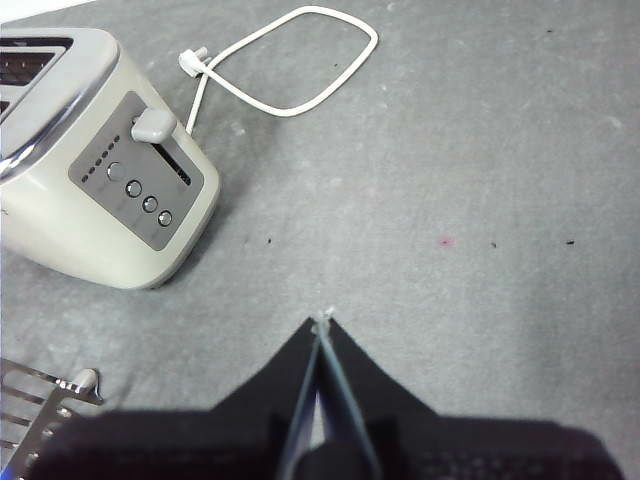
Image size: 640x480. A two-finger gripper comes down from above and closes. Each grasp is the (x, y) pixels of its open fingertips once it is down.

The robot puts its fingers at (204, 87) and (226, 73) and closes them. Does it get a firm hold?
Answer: Yes

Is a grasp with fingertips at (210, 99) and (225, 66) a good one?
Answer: Yes

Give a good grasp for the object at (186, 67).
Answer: [[221, 98], [239, 84]]

